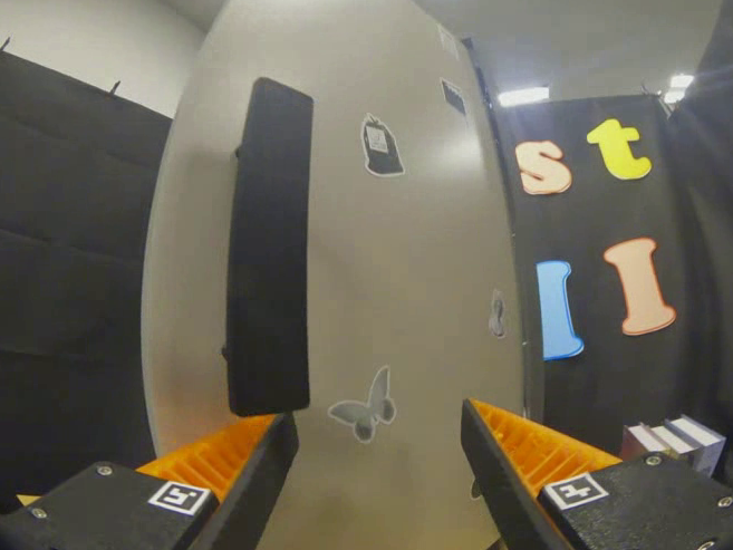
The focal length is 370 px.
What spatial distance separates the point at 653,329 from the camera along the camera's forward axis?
789 millimetres

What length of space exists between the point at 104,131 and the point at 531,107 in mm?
1608

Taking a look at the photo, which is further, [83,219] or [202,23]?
[202,23]

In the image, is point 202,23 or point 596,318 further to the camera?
point 202,23

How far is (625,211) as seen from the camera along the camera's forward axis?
92.2cm

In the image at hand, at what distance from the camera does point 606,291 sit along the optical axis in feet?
2.928

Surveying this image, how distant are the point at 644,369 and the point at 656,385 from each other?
7.1 centimetres

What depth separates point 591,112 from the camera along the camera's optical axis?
1.073 m

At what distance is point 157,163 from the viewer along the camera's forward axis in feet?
3.721

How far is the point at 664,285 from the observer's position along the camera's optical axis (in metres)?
0.805

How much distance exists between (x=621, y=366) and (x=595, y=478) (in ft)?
3.315

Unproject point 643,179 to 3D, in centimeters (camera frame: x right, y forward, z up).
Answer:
(91.6, 91.8, 34.9)

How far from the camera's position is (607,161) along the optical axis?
0.995 metres

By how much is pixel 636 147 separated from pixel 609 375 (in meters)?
0.890

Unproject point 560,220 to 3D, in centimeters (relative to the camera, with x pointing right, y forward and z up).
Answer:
(60.6, 101.8, 18.9)

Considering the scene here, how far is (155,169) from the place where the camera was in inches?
44.21
